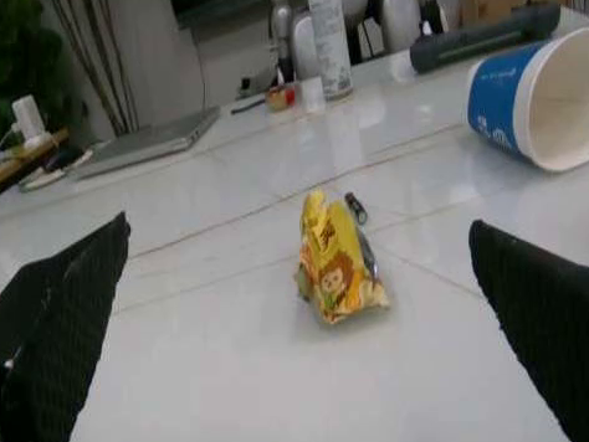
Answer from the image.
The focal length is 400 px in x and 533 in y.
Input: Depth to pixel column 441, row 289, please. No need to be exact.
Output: 0.3 m.
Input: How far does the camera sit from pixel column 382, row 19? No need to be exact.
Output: 1.0 m.
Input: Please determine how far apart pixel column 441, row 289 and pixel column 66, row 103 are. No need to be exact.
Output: 3.3 m.
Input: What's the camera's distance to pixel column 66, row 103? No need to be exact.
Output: 2.9 m.
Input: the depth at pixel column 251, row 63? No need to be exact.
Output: 2.6 m.
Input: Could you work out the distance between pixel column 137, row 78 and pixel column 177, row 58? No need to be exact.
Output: 0.3 m.
